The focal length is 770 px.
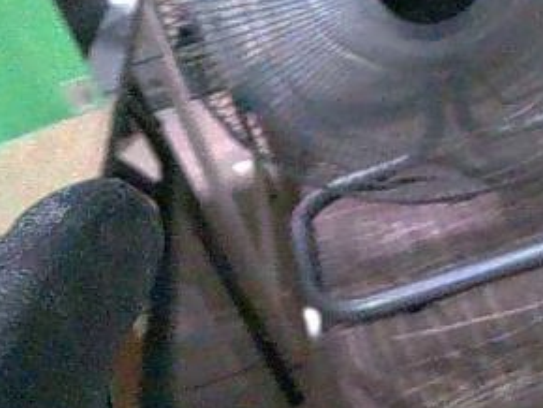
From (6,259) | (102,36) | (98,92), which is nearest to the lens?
(6,259)

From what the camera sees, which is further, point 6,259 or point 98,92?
point 98,92

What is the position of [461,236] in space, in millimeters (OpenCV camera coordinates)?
(178, 31, 712)

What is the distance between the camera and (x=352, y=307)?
67.8 centimetres

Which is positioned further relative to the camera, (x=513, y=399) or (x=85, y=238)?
(x=513, y=399)

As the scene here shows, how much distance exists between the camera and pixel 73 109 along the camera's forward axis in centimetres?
58.2

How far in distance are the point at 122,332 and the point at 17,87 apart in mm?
525

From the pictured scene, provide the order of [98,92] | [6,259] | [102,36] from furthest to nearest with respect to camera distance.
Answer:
[102,36] > [98,92] > [6,259]

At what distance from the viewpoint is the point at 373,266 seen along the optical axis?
28.68 inches

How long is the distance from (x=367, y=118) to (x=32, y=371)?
0.63 metres

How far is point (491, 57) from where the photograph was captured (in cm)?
64.9

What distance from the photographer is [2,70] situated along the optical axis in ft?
1.88

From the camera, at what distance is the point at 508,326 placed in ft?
2.09

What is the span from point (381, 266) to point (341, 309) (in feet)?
0.23

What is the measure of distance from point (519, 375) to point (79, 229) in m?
0.64

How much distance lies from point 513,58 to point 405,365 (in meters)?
0.28

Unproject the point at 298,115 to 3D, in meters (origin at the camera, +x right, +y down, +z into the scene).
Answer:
(0.023, -0.077, 0.669)

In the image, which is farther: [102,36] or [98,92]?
[102,36]

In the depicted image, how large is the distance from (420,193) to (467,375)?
18.5 cm

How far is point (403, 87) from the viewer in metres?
0.67

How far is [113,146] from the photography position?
0.52 m

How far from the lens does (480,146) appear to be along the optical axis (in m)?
0.72

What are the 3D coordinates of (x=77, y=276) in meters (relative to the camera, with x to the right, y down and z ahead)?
(-0.020, 0.007, 0.080)
